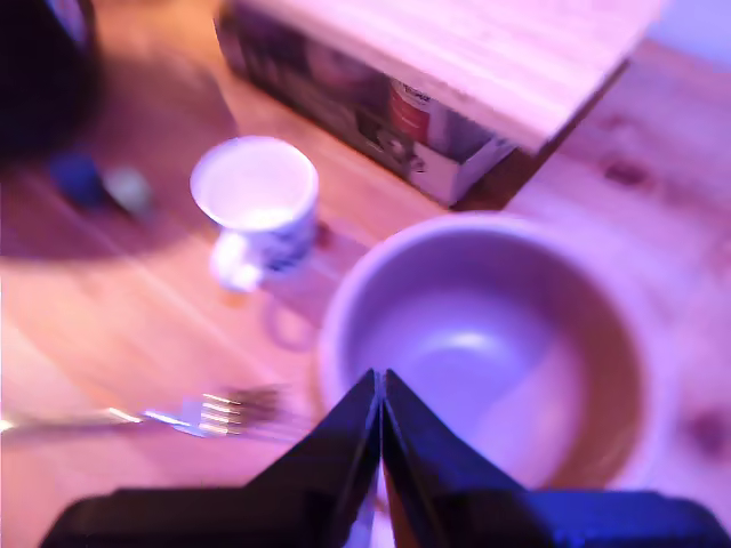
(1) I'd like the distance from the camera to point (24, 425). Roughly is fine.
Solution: 37 centimetres
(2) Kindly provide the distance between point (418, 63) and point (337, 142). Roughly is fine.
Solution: 18 centimetres
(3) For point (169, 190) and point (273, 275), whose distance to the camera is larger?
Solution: point (169, 190)
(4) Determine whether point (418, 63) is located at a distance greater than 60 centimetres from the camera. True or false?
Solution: false
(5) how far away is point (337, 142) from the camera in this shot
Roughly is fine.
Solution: 54 centimetres
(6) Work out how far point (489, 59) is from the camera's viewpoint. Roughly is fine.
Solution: 37 centimetres
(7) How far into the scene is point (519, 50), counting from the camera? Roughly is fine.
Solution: 37 centimetres
